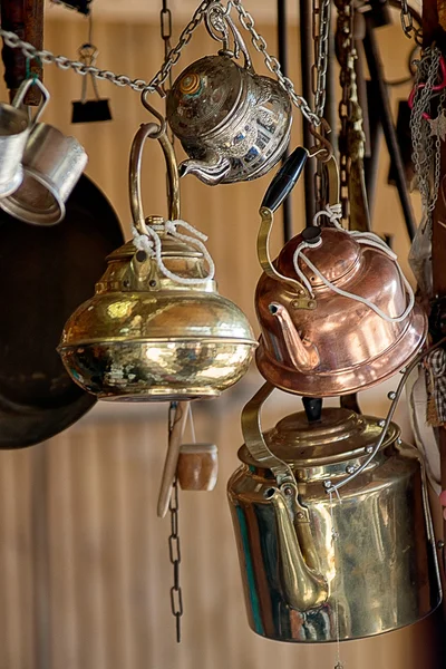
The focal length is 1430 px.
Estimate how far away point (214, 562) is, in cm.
216.6
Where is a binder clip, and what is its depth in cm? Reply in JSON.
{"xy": [93, 105], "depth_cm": 168.4}
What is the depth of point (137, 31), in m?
2.160
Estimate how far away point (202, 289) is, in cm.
110.6
